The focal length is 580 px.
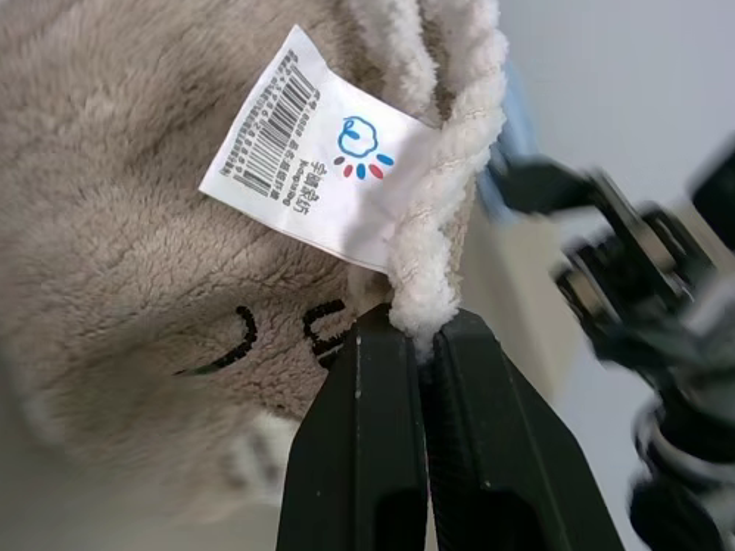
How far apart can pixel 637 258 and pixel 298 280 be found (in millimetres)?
201

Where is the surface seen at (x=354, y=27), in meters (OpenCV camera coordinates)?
(-0.003, -0.055, 0.126)

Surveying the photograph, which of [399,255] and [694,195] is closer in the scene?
[399,255]

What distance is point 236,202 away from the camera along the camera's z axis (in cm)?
10.5

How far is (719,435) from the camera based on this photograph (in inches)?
13.99

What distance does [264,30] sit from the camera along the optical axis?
130 mm

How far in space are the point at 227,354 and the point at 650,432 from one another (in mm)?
360

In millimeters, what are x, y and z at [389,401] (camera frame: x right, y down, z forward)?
(3, 15, 69)

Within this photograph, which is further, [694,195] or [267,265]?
[694,195]

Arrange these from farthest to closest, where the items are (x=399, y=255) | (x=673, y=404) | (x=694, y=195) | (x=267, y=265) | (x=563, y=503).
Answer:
(x=673, y=404) → (x=694, y=195) → (x=267, y=265) → (x=399, y=255) → (x=563, y=503)

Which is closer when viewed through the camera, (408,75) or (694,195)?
(408,75)

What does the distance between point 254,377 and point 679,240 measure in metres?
0.221

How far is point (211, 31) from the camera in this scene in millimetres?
127

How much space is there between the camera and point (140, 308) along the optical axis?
11.2cm

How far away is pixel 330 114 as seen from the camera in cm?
11.5

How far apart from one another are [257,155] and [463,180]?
0.039 meters

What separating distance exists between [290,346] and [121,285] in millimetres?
36

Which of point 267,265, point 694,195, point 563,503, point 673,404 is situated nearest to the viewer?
point 563,503

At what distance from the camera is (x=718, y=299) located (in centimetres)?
26.1

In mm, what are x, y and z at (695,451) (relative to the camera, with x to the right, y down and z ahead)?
(207, 111, 366)

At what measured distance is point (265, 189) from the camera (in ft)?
0.350

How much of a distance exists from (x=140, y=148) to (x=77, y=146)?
12 mm

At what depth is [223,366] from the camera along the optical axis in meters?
0.121
